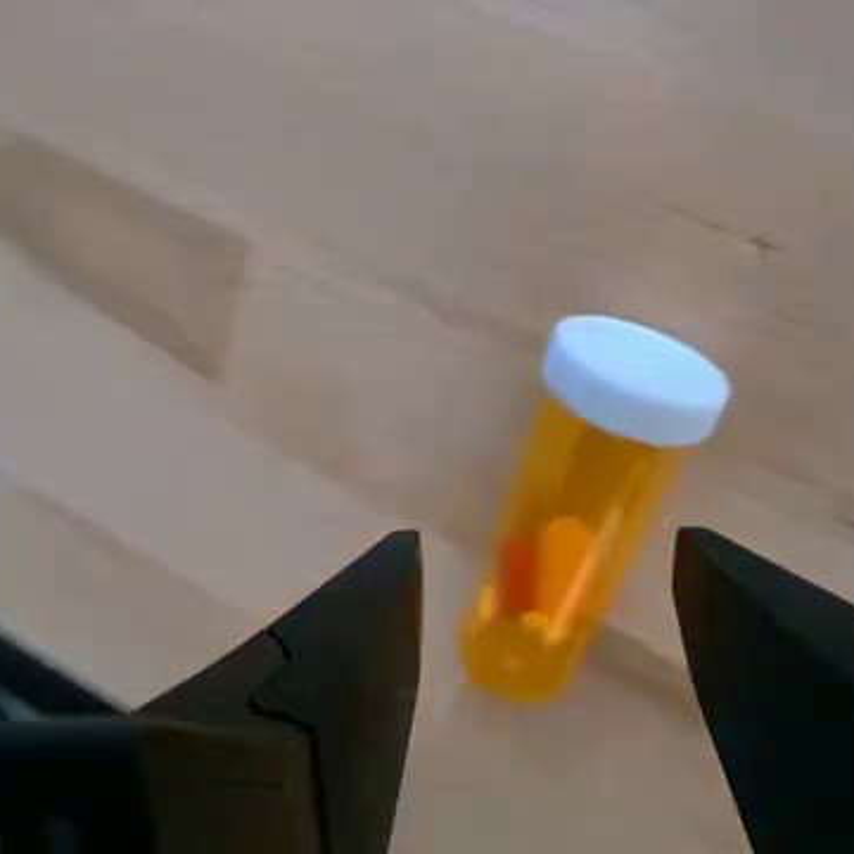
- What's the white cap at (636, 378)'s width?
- 3 centimeters
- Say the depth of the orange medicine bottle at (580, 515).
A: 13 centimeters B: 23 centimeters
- A
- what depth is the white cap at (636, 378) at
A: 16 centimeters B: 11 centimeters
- B
